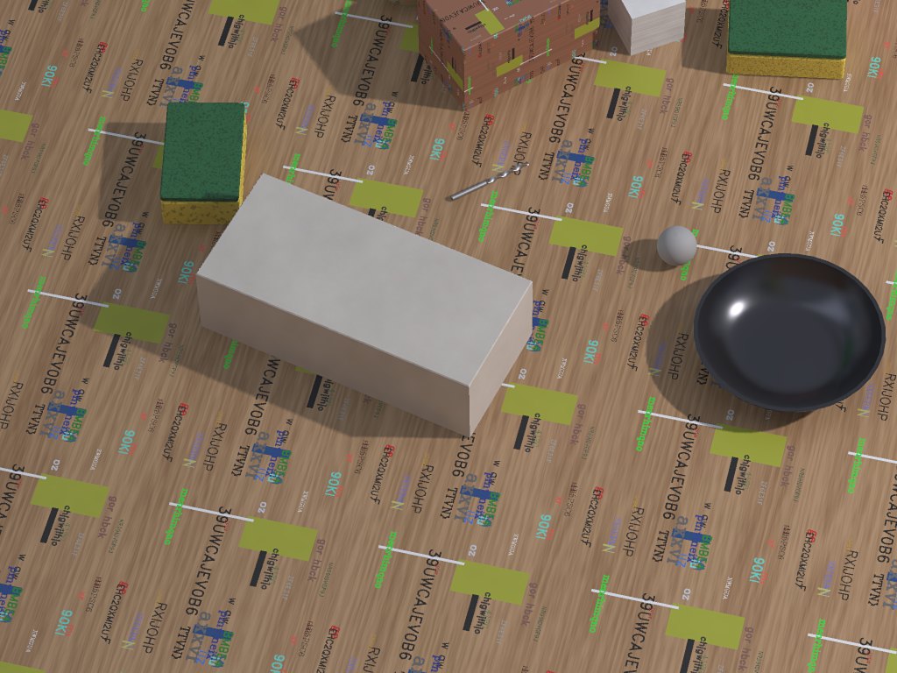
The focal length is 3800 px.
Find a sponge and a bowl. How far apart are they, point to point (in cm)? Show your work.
Sponge: at (787, 38), depth ≈ 292.0 cm
Bowl: at (789, 332), depth ≈ 279.8 cm
Gap in the image plane ≈ 22.7 cm
Depth gap = 292.0 − 279.8 = 12.2 cm
Straight-line distance = √(gap in the image plane² + depth gap²) = √(22.7² + 12.2²) = 25.8 cm
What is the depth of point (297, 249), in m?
2.768
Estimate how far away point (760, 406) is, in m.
2.732
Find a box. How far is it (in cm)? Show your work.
Position in the image: (365, 304)
Opposite edges: (217, 241), (513, 364)
Size in pixels = √((513 − 217)² + (364 − 241)²) = 321 px
Real size ≈ 23.4 cm
Depth = focal length × real size / size in pixels = 3800 × 23.4 / 321 = 277.0 cm
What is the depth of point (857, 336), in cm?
278.7
